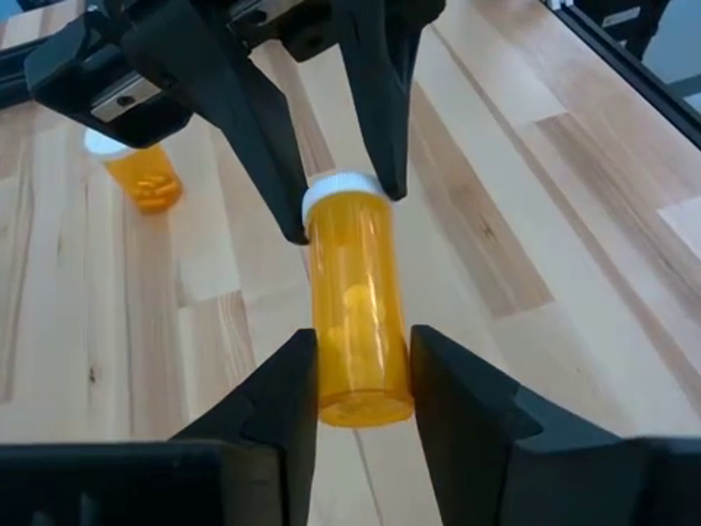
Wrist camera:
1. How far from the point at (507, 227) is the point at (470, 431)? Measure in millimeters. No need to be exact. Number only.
261
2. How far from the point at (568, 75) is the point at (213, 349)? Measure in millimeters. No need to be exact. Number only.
344
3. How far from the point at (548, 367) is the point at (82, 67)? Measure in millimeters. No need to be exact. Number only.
257
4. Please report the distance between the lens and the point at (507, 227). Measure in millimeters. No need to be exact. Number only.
314
